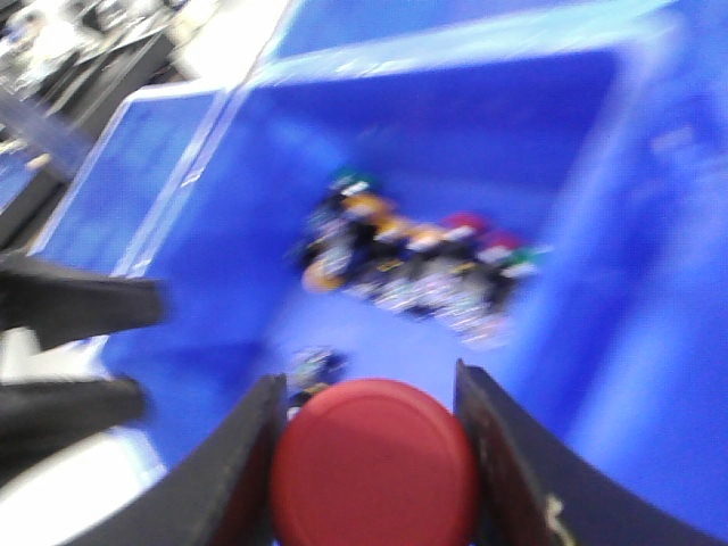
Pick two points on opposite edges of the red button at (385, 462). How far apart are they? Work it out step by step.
Actual span ≈ 3.4 cm
Opposite edges: (273, 462), (474, 462)
Span in pixels = 474 - 273 = 201 px
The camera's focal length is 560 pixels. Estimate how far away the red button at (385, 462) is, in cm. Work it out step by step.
Depth = focal length * actual span / span in pixels = 560 * 3.4 / 201 = 9.5 cm
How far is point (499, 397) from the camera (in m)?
0.098
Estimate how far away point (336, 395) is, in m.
0.102
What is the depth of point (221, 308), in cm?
59.6
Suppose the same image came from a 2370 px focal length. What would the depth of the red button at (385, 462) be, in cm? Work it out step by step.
Depth = focal length * actual span / span in pixels = 2370 * 3.4 / 201 = 40.1 cm
